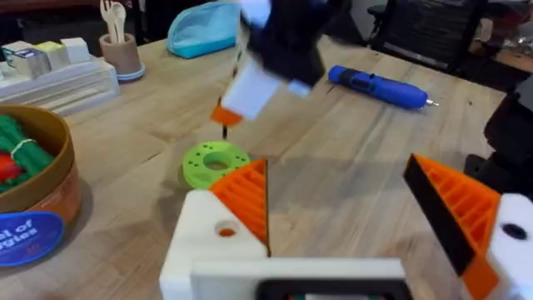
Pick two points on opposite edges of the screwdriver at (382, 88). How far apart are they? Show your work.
Actual size ≈ 4.3 cm
Edge pixels: (380, 99), (386, 78)
Size in the image = √((386 - 380)² + (99 - 78)²) = 22 px
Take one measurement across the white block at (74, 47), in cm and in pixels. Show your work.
Actual size ≈ 3.6 cm
Edge pixels: (72, 38), (79, 61)
Size in the image = √((79 - 72)² + (61 - 38)²) = 24 px
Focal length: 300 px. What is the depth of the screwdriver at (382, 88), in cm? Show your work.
Depth = focal length × actual size / size in the image = 300 × 4.3 / 22 = 58.6 cm
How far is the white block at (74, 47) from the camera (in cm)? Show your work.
Depth = focal length × actual size / size in the image = 300 × 3.6 / 24 = 45.0 cm
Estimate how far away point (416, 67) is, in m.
0.823
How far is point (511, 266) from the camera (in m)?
0.102
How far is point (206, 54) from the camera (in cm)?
70.7
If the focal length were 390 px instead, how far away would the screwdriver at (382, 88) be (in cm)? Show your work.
Depth = focal length × actual size / size in the image = 390 × 4.3 / 22 = 76.2 cm
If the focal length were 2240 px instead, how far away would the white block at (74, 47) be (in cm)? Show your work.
Depth = focal length × actual size / size in the image = 2240 × 3.6 / 24 = 336.0 cm
